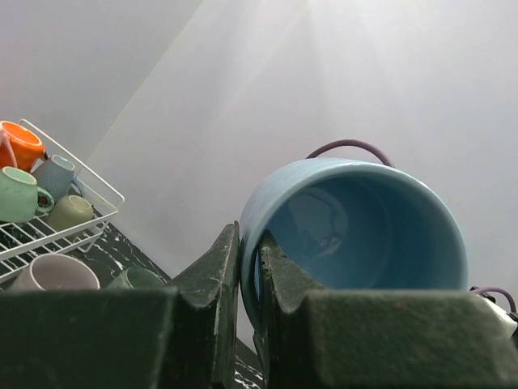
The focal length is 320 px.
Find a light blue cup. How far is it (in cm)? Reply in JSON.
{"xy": [360, 224], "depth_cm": 18.1}
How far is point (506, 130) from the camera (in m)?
0.65
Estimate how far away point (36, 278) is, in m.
0.43
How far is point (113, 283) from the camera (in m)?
0.49
